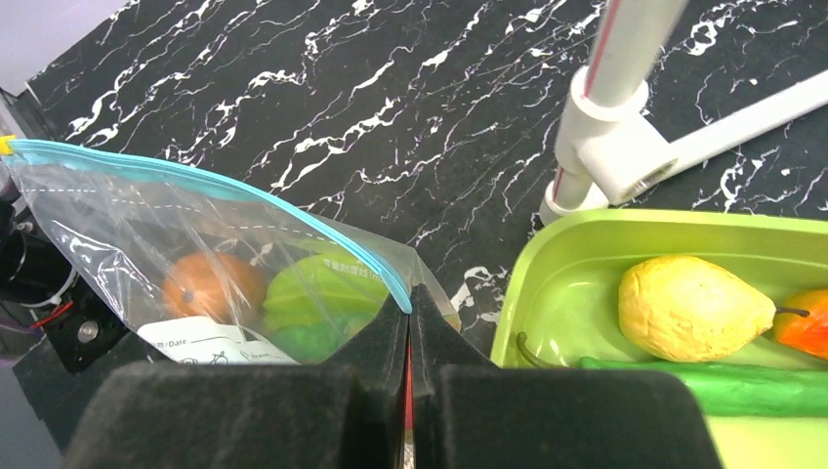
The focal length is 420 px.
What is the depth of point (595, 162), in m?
0.213
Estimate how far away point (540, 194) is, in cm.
37.2
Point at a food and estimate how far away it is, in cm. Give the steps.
Location: (694, 313)
Edges: (680, 361), (707, 262)
Size in pixels = √((707 - 680)² + (361 - 262)²) = 103 px
Physical size ≈ 6.6 cm
Distance = focal length · physical size / size in pixels = 420 · 6.6 / 103 = 26.9 cm
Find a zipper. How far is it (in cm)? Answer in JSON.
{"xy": [38, 151], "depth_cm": 20.0}
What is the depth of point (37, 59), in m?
0.531
